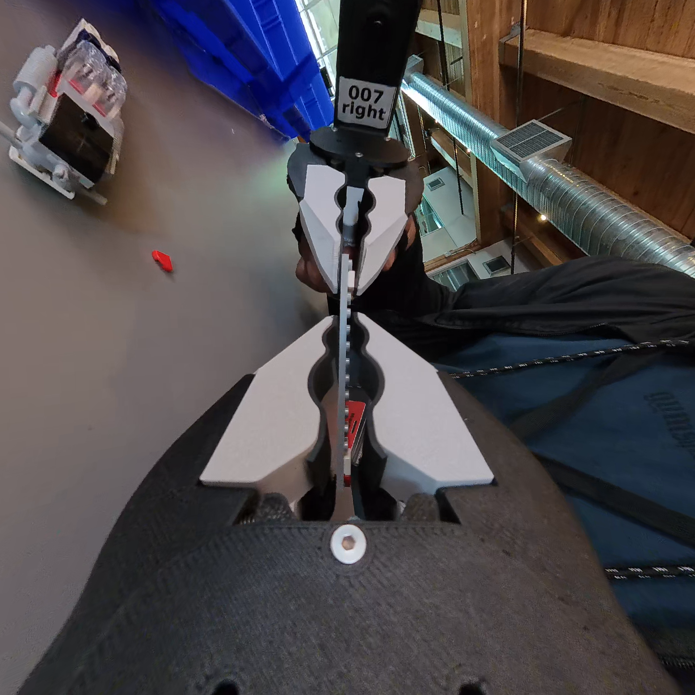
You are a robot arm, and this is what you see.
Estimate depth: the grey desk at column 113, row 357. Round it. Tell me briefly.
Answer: It's about 11 centimetres away.
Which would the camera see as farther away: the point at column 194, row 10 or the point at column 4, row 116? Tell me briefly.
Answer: It's the point at column 194, row 10.
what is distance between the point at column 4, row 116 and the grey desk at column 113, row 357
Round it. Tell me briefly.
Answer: I get 9 centimetres.
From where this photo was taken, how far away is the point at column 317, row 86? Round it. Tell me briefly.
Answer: The camera is 56 centimetres from the point at column 317, row 86.
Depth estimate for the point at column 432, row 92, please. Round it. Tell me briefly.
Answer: The point at column 432, row 92 sits about 467 centimetres away.
